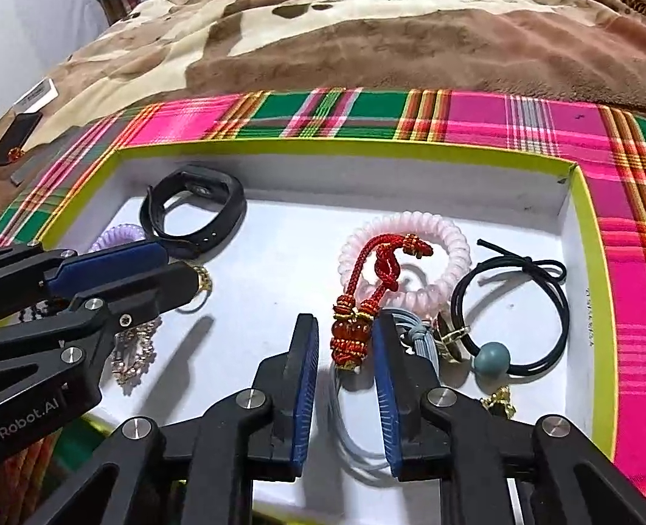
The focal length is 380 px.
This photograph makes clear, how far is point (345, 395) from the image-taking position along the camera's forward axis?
0.132 m

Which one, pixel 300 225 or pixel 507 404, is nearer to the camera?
pixel 507 404

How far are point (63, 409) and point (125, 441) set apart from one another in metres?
0.036

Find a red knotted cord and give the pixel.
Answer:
(352,337)

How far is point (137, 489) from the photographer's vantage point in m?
0.052

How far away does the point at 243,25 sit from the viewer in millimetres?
609

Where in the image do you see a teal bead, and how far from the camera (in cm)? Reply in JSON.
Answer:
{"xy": [492, 359], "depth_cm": 11.5}

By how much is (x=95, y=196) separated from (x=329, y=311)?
18.3 centimetres

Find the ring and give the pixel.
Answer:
(202, 277)

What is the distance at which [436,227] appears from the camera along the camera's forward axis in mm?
159

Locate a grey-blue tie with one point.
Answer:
(350,434)

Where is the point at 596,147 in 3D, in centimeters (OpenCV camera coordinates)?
(17.0, -6.9, 18.0)

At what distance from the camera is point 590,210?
4.61 inches

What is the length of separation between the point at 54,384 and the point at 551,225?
0.658 ft

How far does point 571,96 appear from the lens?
0.313 meters

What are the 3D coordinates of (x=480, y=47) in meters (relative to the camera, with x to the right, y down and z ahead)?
(0.207, -0.281, 0.403)

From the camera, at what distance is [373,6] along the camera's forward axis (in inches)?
21.13

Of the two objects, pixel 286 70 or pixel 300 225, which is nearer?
pixel 300 225

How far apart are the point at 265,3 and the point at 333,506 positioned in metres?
0.894

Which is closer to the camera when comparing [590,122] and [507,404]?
[507,404]

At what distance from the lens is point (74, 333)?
0.327ft

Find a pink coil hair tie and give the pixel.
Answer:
(444, 238)
